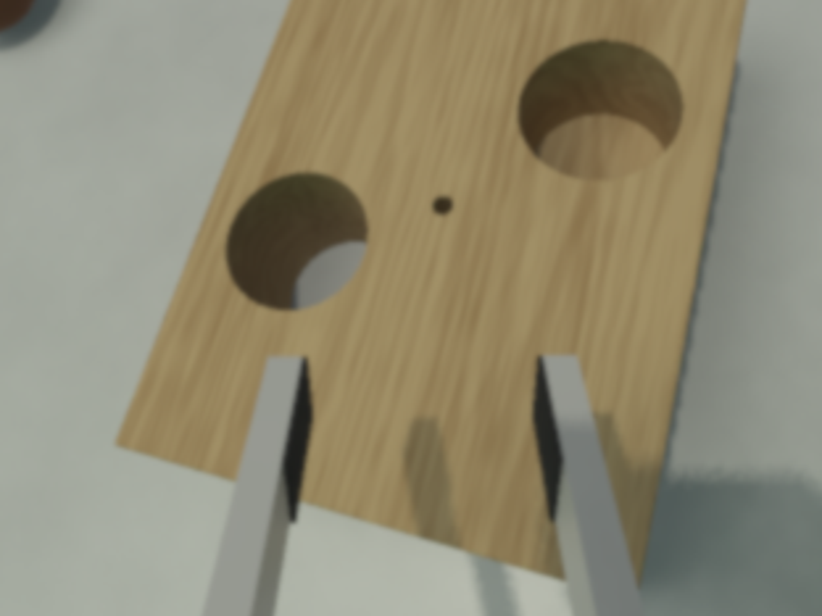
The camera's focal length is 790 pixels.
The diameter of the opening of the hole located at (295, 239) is 0.036 m.
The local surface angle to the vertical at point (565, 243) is 90°.
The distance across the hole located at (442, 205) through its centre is 0.005 m.
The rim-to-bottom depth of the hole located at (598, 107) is 0.035 m.
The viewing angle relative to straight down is 22°.
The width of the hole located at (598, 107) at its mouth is 0.039 m.
